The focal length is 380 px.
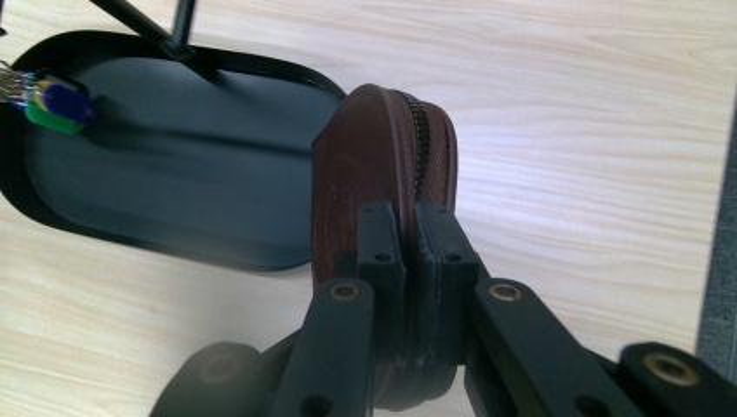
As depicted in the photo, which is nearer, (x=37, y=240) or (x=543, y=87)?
(x=543, y=87)

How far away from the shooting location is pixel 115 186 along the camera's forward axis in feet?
0.994

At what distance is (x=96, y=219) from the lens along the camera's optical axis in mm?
303

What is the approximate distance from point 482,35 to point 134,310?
0.344 meters

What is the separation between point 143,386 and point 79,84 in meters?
0.238

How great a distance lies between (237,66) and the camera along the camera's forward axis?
0.295m

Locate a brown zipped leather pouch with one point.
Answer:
(383, 164)

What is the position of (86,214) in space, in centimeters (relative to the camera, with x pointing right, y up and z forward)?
(-22.9, -0.5, 30.4)

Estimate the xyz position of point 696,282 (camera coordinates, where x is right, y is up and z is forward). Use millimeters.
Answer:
(233, -53, 266)

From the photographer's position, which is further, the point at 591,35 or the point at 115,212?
the point at 115,212

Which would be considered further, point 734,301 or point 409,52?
point 734,301

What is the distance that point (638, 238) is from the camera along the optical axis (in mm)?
271

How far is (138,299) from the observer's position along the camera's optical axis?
29.5 cm

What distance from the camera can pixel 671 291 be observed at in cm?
26.7

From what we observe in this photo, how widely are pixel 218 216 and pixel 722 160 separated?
37.3 cm

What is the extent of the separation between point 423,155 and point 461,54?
0.221 m

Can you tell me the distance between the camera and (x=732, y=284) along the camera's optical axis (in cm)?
88.8

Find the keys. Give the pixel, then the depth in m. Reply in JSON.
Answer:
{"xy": [53, 103], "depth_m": 0.263}

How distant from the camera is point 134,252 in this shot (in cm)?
29.8
